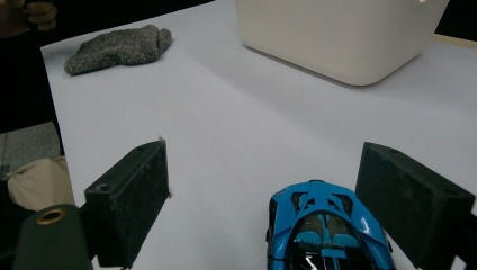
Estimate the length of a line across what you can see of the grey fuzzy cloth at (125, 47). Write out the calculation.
Real size ≈ 16.5 cm
Endpoints: (72, 56), (170, 40)
Apparent size = √((170 - 72)² + (56 - 40)²) = 99 px
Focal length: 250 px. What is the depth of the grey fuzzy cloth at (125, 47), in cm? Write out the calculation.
Depth = focal length · real size / apparent size = 250 · 16.5 / 99 = 41.7 cm
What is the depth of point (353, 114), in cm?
25.5
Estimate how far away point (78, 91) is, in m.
0.351
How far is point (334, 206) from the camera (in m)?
0.154
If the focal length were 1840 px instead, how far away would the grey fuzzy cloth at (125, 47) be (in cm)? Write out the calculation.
Depth = focal length · real size / apparent size = 1840 · 16.5 / 99 = 306.7 cm
